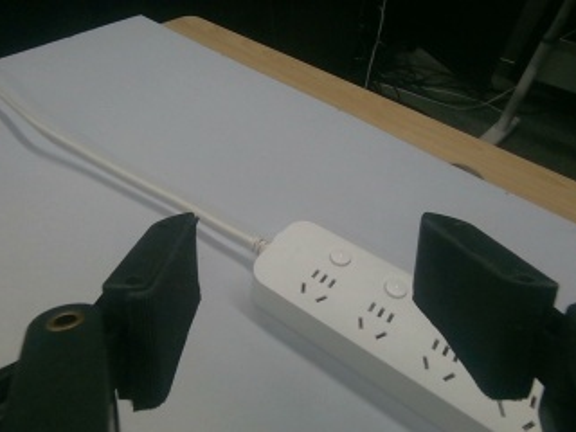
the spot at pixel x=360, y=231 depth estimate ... 33.4 cm.
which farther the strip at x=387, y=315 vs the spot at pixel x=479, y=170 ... The spot at pixel x=479, y=170.
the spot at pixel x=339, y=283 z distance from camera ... 25.8 cm.
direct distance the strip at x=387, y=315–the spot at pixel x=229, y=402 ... 10.9 cm.
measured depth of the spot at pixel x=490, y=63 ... 137.8 cm.
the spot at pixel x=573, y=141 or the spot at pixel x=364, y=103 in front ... The spot at pixel x=364, y=103.
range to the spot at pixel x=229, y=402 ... 23.1 cm.
